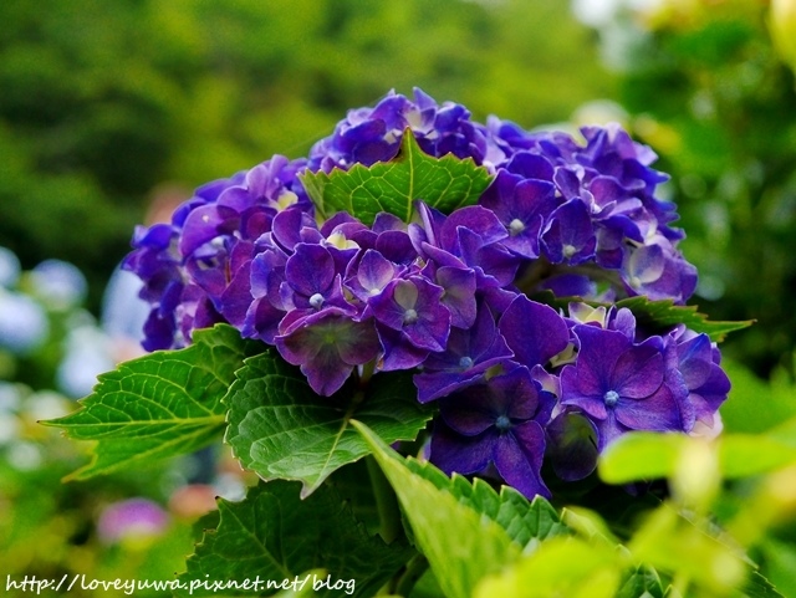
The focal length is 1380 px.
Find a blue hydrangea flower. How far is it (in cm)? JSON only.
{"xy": [495, 430], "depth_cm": 38.3}
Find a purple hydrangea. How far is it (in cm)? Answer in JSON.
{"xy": [458, 289], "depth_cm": 38.2}
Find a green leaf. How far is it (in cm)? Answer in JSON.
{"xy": [157, 402], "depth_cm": 40.9}
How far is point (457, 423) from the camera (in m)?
0.39
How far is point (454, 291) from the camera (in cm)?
38.3
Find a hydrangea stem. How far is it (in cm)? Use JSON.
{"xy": [384, 502], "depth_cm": 42.0}
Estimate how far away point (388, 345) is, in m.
0.38
